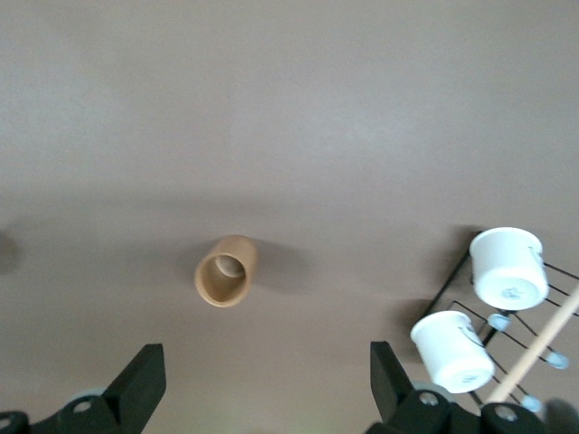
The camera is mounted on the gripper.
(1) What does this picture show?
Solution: A robot gripper is over a plain grey-beige surface with a brown hollow cylinder, two white containers on a black wire rack, and a pale wooden stick.
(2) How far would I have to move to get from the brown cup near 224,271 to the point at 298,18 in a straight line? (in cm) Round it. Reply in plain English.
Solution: Somewhere around 43 cm.
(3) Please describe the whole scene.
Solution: A light brown, hollow cylinder lies on its own on a smooth, grey-beige surface. To the right, two white tub-like containers rest on a black wire rack, with a pale stick next to them. Dark gripper fingers reach in from the bottom edge.
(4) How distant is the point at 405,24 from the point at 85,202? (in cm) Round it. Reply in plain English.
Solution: It's about 61 cm.
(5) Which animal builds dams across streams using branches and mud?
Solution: The beaver.
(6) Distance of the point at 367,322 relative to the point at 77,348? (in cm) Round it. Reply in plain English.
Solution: Around 56 cm.
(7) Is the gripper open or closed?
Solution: It is open.
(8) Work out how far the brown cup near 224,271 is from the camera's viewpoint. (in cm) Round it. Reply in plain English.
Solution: It's roughly 60 cm from the lens.
